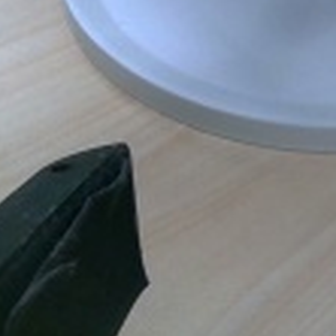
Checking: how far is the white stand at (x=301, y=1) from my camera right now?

Roughly 25.6 cm.

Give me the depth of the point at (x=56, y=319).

Somewhere near 8.0 cm.

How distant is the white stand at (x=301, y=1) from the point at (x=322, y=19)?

Close to 1.4 cm.

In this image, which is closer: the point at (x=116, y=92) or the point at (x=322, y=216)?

the point at (x=322, y=216)

